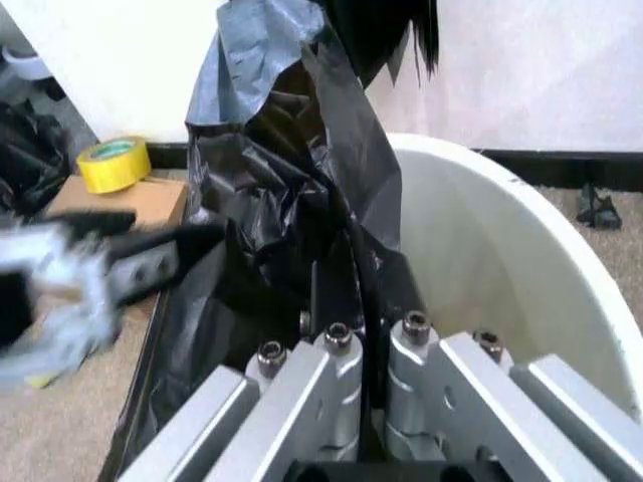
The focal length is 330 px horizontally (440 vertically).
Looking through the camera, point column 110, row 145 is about 66.6 cm away.
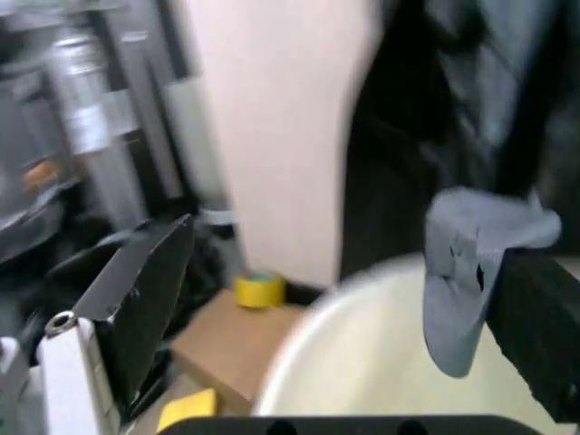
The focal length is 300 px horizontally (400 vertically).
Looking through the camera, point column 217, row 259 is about 107.3 cm away.
